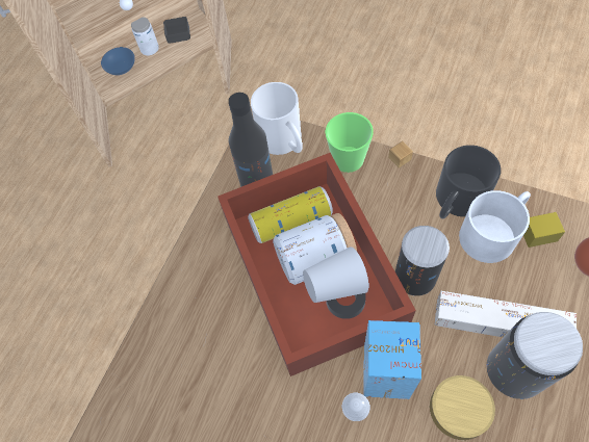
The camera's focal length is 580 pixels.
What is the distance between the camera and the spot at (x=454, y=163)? Roughly 0.991 metres.
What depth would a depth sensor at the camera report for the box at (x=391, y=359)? Roughly 0.748 metres.
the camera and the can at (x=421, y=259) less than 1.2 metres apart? Yes.
